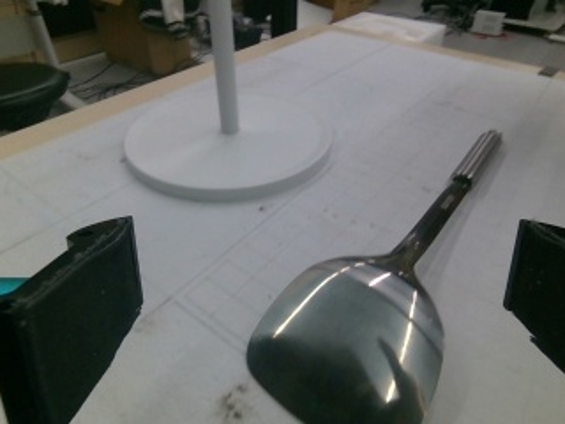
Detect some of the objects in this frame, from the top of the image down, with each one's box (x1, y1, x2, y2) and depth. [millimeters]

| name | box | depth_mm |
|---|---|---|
| cardboard box | [94, 0, 191, 76] | 2155 |
| white round stand | [125, 92, 332, 200] | 366 |

